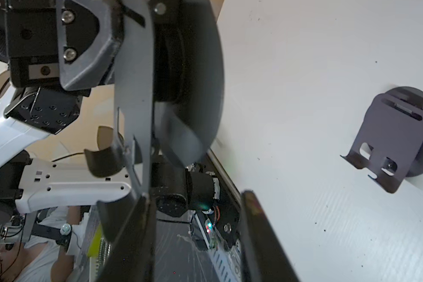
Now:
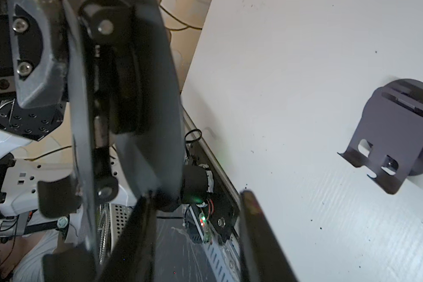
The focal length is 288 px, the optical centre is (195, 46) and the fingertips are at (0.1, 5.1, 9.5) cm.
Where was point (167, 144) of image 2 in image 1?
[207, 116]
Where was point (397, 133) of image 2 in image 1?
[396, 136]
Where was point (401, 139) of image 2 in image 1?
[399, 142]
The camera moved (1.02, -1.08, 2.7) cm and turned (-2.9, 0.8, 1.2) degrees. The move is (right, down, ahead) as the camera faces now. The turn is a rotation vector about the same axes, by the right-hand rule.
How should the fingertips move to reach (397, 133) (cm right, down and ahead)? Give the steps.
Match in image 1: (396, 136)
Lens distortion: small
With the camera's turn undone = (396, 136) rotated by (2.9, -0.8, -1.2) degrees = (389, 115)
Shift in y = 115 − 133 = -18 px
Pixels from centre = 115 − 46 = 69 px
Depth = (focal length × move down − pixels from centre × move ahead) ÷ shift = (288 × (-1.08) − 69 × 2.7) ÷ (-18) = (-311.04 − 186.3) ÷ (-18) = -497.34 ÷ (-18) = 27.6 cm
Right of the camera ≈ 19.3 cm
Down from the camera ≈ 7.7 cm
Offset = (right, down, depth) − fingertips = (19.3, 7.7, 27.6) − (0.1, 5.1, 9.5) = (19.2, 2.6, 18.1) cm
Between the fingers? no
